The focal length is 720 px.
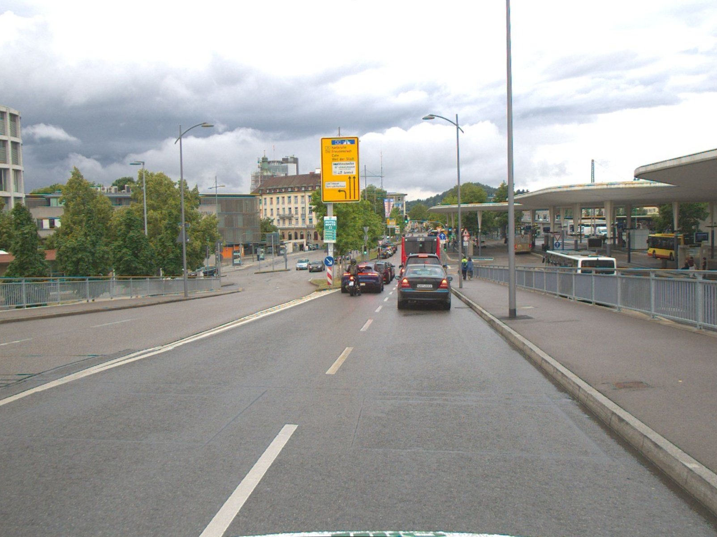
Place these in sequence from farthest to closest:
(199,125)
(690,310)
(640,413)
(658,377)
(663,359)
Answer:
1. (199,125)
2. (690,310)
3. (663,359)
4. (658,377)
5. (640,413)

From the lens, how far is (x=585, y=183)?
50908mm

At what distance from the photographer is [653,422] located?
6.28 m

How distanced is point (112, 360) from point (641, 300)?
11236 mm

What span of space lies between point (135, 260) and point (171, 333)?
23374 millimetres

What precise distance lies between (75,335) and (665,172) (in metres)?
24.7

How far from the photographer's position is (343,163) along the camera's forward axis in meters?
43.0

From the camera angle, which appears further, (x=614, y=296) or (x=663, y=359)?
(x=614, y=296)

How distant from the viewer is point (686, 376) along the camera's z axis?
8348 mm

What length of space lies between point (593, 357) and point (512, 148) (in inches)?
312

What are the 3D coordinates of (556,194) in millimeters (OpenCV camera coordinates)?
(15079, -5399, 55312)

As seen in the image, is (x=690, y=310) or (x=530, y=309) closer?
(x=690, y=310)

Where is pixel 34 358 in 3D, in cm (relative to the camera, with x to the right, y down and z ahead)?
(-491, 130, 1094)

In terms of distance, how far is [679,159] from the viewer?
27.4 metres

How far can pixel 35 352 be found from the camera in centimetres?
1163

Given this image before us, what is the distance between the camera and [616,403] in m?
7.13

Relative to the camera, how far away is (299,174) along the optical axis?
42.8 metres

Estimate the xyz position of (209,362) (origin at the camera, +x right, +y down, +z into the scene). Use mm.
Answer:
(-2159, 1298, 10487)

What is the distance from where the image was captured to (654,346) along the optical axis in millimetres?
10811

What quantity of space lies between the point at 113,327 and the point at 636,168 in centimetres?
2517

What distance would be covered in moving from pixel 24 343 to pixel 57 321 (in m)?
6.88

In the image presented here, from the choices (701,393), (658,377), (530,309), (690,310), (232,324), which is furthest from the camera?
(530,309)

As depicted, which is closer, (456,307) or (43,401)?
(43,401)
